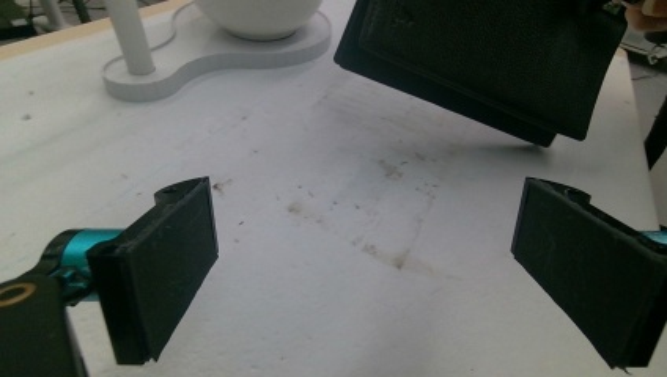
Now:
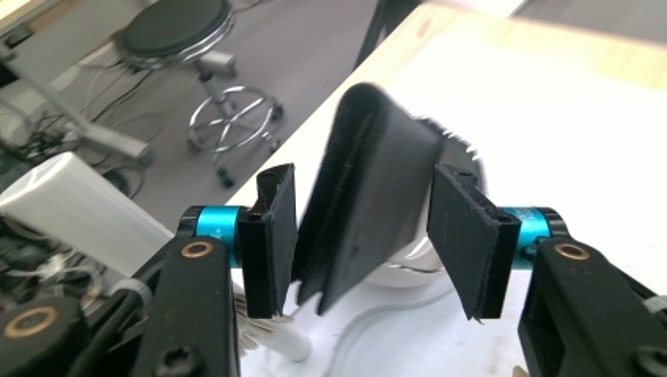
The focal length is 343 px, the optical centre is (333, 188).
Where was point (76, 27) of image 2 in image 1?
out of view
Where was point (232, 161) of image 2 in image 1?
hidden
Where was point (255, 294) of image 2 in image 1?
on the gripper
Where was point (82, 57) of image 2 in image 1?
out of view
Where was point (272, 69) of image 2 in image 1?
hidden
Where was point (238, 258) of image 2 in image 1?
on the gripper
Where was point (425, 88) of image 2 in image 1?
out of view
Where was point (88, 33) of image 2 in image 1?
out of view
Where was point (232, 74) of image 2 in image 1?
hidden
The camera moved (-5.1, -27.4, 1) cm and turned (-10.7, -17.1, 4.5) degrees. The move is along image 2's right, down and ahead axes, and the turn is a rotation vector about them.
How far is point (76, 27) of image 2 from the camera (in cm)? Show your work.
In image 1: out of view, so can't triangulate
Depth ~ 168.0 cm
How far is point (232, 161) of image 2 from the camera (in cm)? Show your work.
In image 1: hidden, so can't triangulate
Depth ~ 132.7 cm
